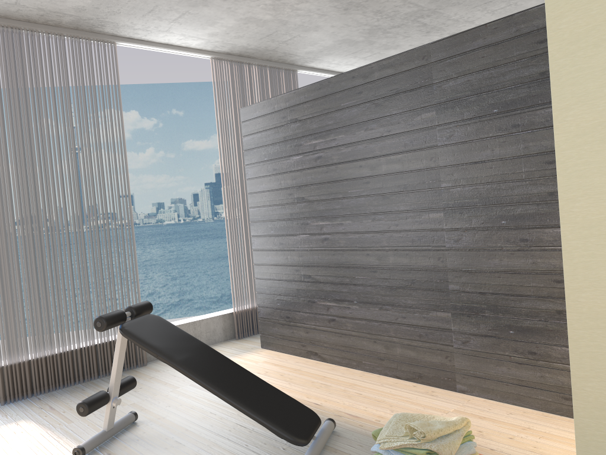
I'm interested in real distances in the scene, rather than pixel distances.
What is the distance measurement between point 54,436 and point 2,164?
1967 millimetres

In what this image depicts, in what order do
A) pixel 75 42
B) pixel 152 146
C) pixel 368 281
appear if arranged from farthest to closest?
pixel 152 146
pixel 75 42
pixel 368 281

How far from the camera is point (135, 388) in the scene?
3.86 m

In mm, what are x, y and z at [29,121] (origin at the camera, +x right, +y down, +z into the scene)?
(-2039, -793, 3919)

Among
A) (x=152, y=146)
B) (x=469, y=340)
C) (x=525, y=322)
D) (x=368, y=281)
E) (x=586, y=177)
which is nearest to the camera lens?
(x=586, y=177)

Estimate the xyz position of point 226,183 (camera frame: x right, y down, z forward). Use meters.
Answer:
(-0.74, -0.43, 5.07)

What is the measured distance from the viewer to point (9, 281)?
12.4ft

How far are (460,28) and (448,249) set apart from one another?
106 inches

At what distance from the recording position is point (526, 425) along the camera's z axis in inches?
106

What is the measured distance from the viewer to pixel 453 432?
92.9 inches

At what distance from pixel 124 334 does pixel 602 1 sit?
2493 millimetres

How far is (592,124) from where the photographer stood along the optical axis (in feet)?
5.72

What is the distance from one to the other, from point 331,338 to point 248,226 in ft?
5.51

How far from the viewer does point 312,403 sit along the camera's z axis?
3.26m

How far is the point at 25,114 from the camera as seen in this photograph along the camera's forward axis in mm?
3900

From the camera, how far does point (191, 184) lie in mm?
33091

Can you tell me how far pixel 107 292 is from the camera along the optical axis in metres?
4.27

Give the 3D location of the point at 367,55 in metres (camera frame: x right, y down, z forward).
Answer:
(0.69, -1.81, 5.55)

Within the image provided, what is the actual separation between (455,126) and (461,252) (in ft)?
2.45

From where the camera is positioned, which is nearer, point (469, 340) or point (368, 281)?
point (469, 340)

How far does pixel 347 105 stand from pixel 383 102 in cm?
32

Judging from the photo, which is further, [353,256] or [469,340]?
[353,256]

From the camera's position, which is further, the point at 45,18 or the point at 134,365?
the point at 134,365
